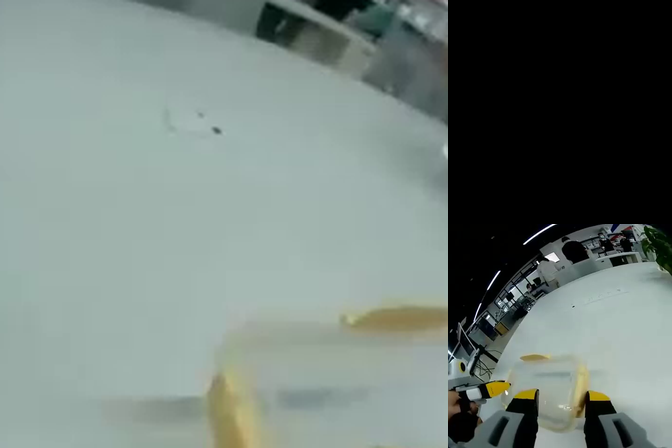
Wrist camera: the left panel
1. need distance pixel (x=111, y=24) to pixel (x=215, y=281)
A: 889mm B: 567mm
B
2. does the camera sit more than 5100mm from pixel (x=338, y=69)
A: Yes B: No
B
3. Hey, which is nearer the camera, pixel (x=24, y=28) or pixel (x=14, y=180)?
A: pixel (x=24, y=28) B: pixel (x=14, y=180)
B
